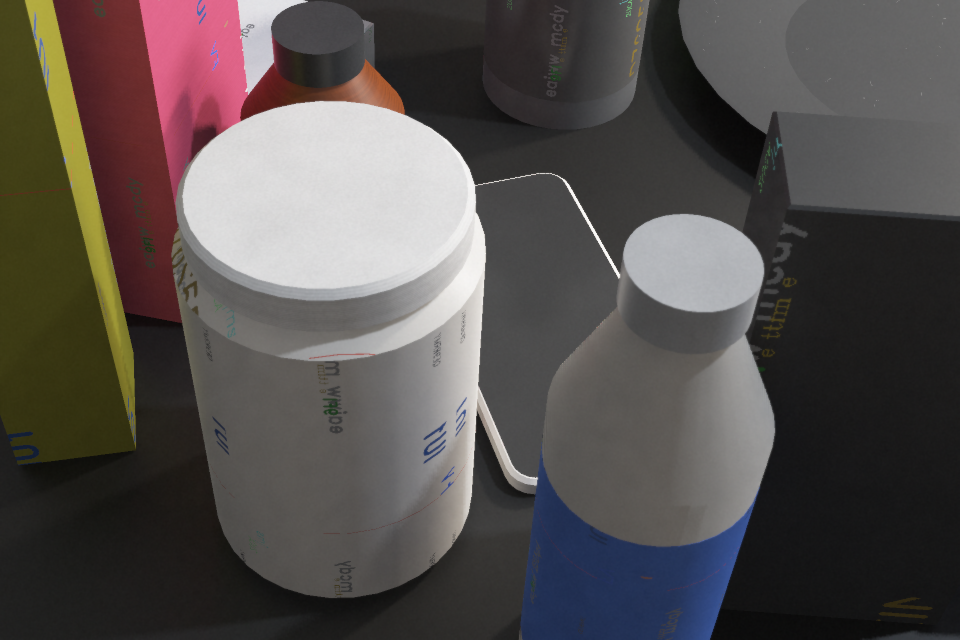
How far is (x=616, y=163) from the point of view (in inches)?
22.08

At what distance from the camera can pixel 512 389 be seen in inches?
18.14

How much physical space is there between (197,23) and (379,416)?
0.166 meters

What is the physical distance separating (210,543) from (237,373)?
0.107m

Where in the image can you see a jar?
[333,341]

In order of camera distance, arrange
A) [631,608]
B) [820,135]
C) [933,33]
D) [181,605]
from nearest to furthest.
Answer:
[820,135] < [631,608] < [181,605] < [933,33]

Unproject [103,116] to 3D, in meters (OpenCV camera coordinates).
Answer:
(-0.121, -0.065, 0.420)

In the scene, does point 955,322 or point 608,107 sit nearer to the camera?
point 955,322

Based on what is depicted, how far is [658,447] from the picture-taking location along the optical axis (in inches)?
11.50

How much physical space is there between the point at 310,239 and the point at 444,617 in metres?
0.143

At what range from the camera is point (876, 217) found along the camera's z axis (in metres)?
0.291

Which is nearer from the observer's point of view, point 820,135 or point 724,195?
point 820,135

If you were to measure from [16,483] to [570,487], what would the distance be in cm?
21.5

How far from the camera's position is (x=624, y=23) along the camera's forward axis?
54.4cm

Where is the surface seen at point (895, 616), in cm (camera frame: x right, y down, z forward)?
(13.0, 9.2, 40.9)

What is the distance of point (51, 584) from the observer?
0.409m

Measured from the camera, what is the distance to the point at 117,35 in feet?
1.297

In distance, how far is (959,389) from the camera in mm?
330
